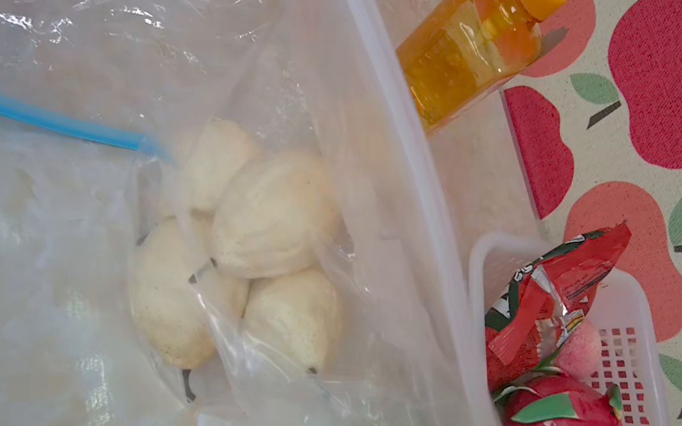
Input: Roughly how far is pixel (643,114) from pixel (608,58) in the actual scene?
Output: ~8.0 centimetres
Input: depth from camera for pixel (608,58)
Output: 52.8 centimetres.
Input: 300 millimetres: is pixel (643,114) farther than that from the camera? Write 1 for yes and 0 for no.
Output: 1
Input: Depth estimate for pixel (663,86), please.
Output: Somewhere near 48.1 centimetres.
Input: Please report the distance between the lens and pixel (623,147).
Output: It's roughly 51.8 centimetres from the lens.
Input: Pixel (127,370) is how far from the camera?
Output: Somewhere near 29.1 centimetres.
